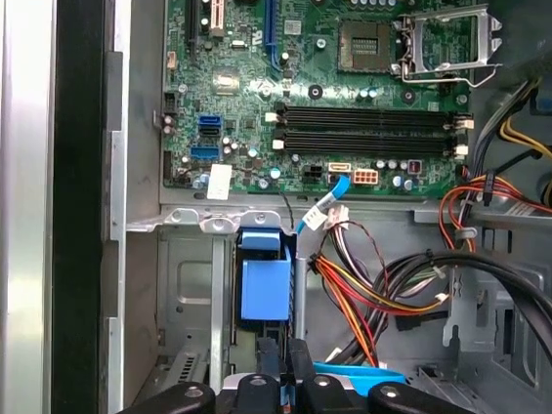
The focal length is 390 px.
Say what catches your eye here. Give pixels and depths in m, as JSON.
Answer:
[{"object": "green motherboard", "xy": [331, 82], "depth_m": 0.312}, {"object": "disk", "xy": [267, 288], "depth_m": 0.170}]

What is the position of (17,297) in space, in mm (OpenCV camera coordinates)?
(-219, 77, 317)

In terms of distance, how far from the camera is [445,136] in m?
0.313

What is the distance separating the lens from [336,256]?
0.320 m

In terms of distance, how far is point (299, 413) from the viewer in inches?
4.58

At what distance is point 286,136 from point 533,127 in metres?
0.212

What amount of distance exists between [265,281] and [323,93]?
193 mm

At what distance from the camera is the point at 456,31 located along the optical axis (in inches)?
12.42

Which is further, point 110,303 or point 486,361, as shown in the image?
point 486,361

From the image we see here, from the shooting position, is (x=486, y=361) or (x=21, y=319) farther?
(x=21, y=319)

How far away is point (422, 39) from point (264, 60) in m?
0.129

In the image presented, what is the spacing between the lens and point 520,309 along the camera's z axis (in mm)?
232

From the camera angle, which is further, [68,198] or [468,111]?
[468,111]

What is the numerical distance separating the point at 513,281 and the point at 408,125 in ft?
0.451

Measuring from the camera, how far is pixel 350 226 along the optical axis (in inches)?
12.71

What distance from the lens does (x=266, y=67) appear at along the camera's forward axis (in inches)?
12.13

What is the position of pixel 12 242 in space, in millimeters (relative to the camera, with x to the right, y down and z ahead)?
(-222, 30, 315)

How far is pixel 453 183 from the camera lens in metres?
0.319
